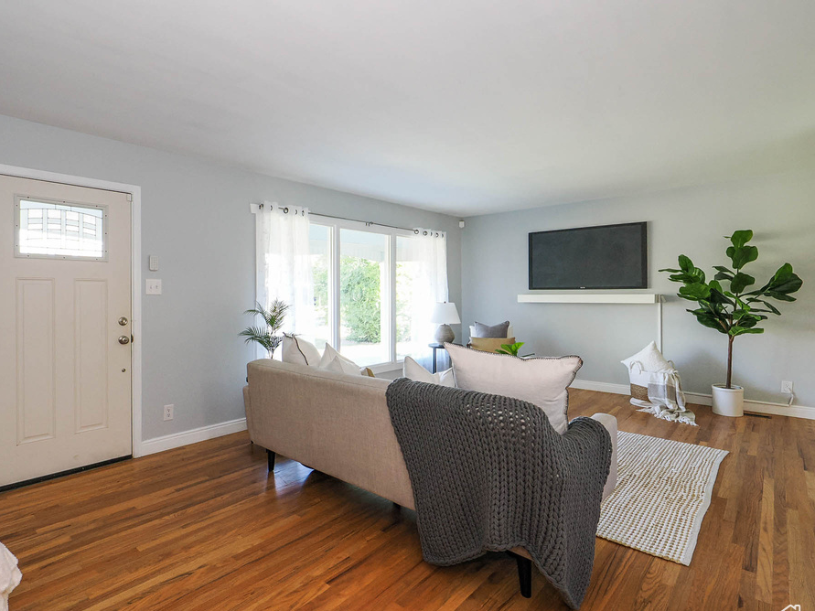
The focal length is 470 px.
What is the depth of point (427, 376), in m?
2.45
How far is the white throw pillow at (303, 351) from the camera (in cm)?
317.6
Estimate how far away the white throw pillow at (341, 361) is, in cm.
295.3
